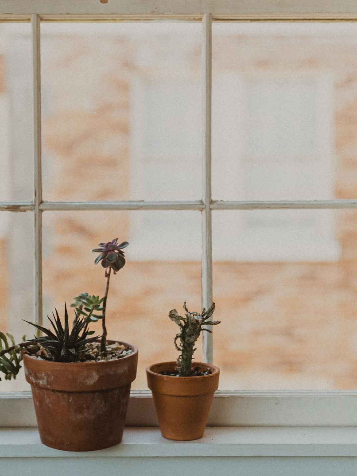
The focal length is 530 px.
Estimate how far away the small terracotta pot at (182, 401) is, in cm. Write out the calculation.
Opposite edges: (174, 361), (174, 439)
Real size ≈ 15.9 cm
Size in the image = 439 - 361 = 78 px
Depth = focal length * real size / size in the image = 530 * 15.9 / 78 = 108.0 cm
